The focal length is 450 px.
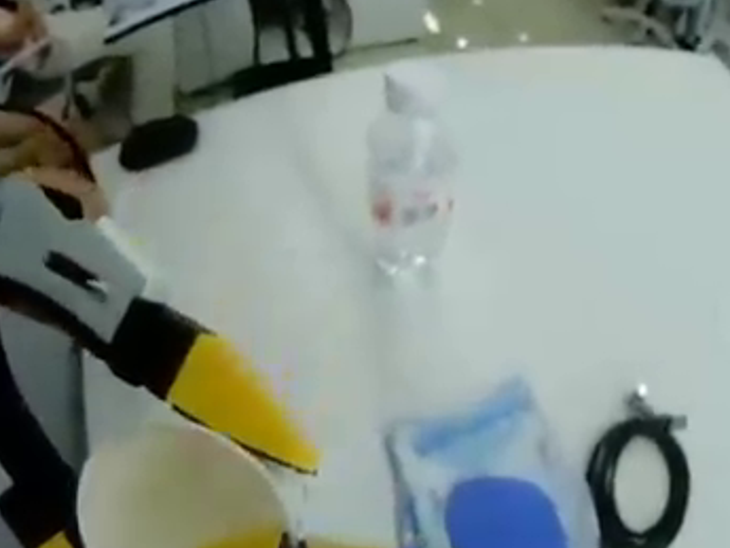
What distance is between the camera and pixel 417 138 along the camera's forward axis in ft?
0.85

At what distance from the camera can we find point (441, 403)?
311 mm

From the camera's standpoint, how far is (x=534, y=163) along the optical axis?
17.58 inches

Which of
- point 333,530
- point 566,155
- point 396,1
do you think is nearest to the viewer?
point 333,530

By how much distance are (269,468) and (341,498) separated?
0.615 feet

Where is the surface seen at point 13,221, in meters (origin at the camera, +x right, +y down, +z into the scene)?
(-0.106, -0.021, 0.107)

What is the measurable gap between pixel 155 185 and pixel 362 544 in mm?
407

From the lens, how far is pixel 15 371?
26.8 centimetres

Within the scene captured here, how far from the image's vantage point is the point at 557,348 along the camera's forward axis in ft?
1.09

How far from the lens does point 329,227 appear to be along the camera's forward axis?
0.40 m

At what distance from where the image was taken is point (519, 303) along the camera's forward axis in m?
0.35

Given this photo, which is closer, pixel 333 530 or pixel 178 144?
pixel 333 530

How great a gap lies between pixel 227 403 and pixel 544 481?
245mm

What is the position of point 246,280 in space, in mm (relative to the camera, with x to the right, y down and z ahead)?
(-100, 4, 372)

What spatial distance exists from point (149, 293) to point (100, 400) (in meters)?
0.27

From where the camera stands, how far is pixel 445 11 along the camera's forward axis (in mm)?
2380

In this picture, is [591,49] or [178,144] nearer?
[178,144]

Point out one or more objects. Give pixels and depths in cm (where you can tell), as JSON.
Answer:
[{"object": "coiled black cable", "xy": [642, 491]}, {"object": "blue-and-clear packet", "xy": [494, 538]}, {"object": "cup", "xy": [159, 475], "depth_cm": 10.9}, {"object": "table", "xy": [705, 242]}, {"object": "clear water bottle", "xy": [411, 189]}]
